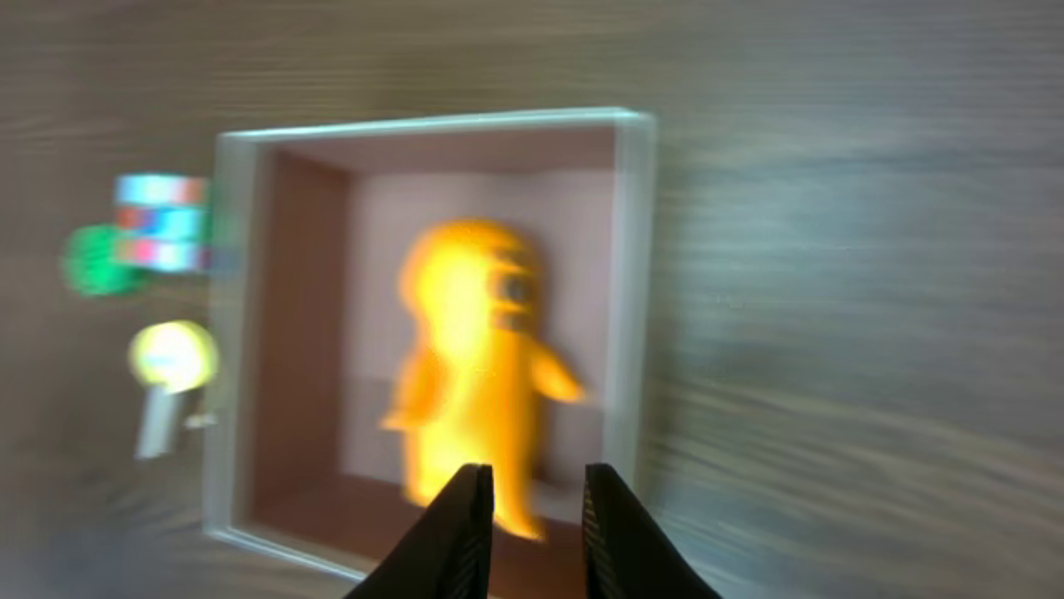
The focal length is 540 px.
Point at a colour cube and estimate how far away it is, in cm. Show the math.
Position in the image: (163, 207)
Endpoints: (162, 175), (162, 272)
Size in pixels = 272 - 175 = 97 px
Physical size ≈ 5.7 cm
Distance from the camera = focal length · physical size / size in pixels = 540 · 5.7 / 97 = 31.7 cm
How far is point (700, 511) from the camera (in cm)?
26.4
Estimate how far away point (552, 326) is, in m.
0.29
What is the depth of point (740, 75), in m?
0.26
